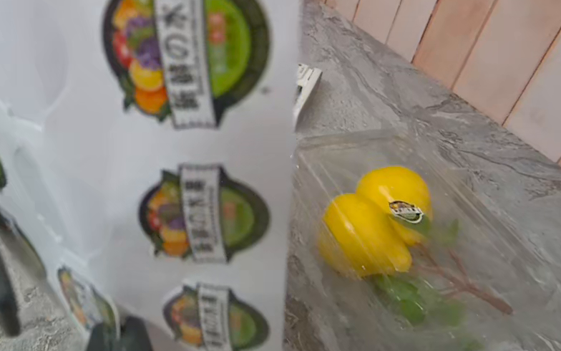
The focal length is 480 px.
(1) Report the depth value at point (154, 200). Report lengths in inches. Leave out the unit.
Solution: 3.1
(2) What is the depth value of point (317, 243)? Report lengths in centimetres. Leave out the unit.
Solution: 47.1
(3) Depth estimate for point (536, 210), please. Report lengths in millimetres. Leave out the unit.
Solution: 572
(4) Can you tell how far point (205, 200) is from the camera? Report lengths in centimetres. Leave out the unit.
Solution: 7.9
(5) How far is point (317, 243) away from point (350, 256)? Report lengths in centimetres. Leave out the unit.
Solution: 3.9
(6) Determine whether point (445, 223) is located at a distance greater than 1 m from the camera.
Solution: No
